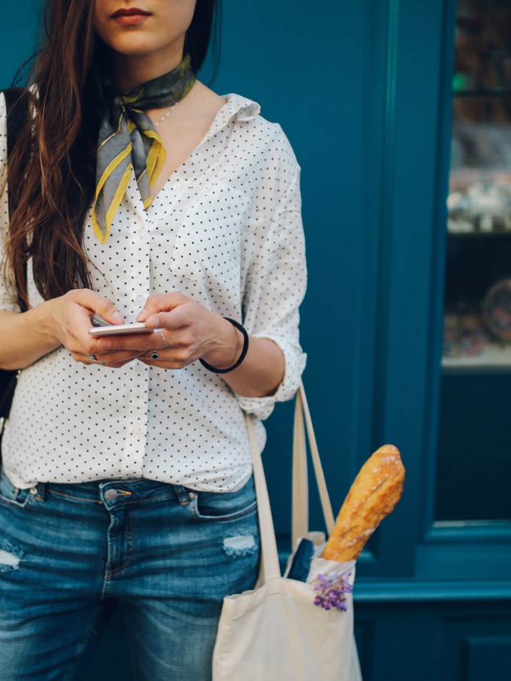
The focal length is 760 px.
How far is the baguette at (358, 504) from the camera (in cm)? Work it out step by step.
Endpoints: (398, 449), (337, 561)
Actual size ≈ 22.1 cm
Size in the image = √((398 - 337)² + (561 - 449)²) = 128 px
Distance from the camera = focal length · actual size / size in the image = 760 · 22.1 / 128 = 131.2 cm
